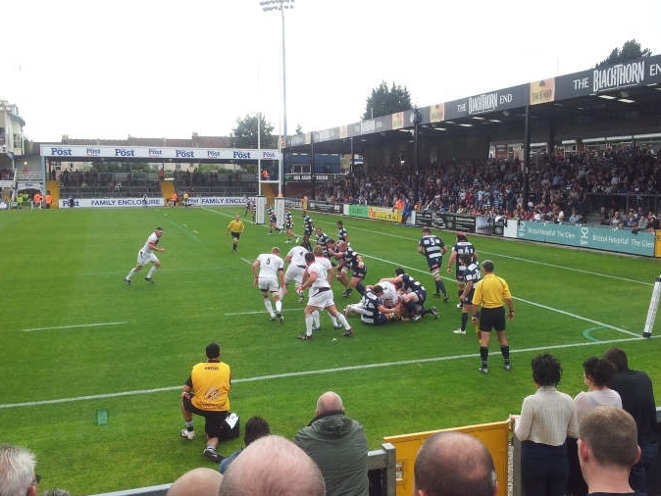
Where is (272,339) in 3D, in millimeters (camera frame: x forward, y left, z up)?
(13569, 1253, -1976)

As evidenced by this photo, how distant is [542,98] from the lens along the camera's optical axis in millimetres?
31076

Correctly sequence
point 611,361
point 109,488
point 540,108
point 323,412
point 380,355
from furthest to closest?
point 540,108 > point 380,355 > point 109,488 > point 611,361 > point 323,412

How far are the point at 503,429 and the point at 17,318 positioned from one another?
13.8m

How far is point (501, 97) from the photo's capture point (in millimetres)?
34204

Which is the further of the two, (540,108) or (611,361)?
(540,108)

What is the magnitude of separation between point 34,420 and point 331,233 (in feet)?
94.9

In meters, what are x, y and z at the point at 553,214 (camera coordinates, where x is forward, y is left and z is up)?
(32.05, -11.49, 1.74)

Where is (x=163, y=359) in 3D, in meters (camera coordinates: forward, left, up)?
(12.21, 3.22, -2.15)

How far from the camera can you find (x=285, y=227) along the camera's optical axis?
1549 inches

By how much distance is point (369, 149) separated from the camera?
231ft

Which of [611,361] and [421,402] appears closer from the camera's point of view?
[611,361]

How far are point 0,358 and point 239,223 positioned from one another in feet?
55.1

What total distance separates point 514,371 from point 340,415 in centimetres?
710

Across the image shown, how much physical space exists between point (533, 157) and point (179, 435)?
42051 millimetres

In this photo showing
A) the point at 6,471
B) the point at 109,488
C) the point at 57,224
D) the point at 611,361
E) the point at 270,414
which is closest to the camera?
the point at 6,471

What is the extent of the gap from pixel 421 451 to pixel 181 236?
113 ft

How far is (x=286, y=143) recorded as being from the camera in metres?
69.6

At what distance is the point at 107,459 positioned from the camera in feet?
25.7

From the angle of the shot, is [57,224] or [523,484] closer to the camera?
[523,484]

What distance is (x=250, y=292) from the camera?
19023 millimetres

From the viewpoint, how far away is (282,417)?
9.03m

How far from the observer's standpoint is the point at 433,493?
2.49m
